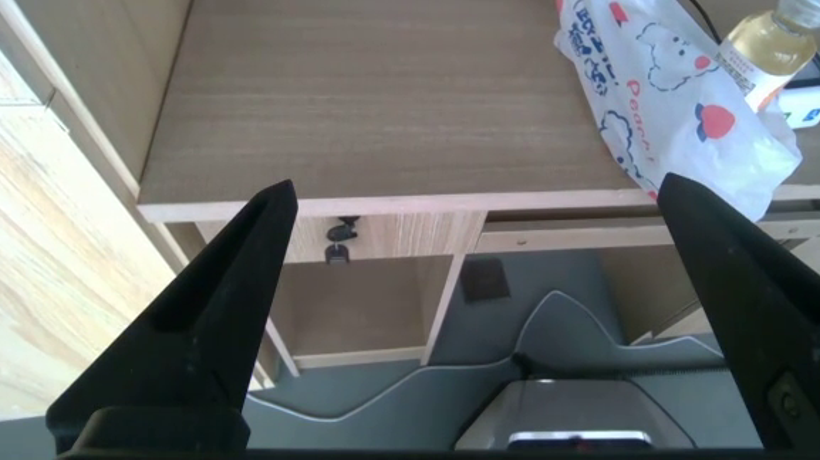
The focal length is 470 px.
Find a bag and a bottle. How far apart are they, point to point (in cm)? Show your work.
Bag: pixel (680, 125), depth ≈ 37.5 cm
Bottle: pixel (768, 48), depth ≈ 39.0 cm
Gap in the image plane ≈ 10.7 cm
Depth gap = 39.0 - 37.5 = 1.5 cm
Distance = √(gap in the image plane² + depth gap²) = √(10.7² + 1.5²) = 10.8 cm
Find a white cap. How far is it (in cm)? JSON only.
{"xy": [809, 6], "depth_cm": 36.3}
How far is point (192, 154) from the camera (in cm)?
41.5
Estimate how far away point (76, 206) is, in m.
0.37
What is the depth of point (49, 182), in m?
0.34
